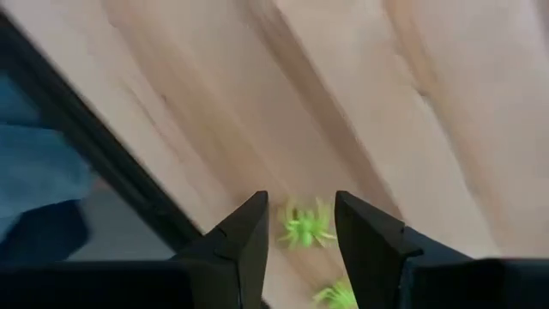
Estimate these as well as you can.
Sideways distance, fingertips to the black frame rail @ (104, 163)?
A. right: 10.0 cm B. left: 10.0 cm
B
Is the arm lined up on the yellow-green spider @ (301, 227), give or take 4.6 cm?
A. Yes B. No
A
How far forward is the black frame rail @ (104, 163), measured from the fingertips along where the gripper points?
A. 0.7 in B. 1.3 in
B
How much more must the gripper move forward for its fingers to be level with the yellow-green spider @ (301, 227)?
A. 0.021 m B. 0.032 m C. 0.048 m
B
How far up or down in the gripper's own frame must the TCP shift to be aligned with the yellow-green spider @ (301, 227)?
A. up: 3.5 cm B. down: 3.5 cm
B
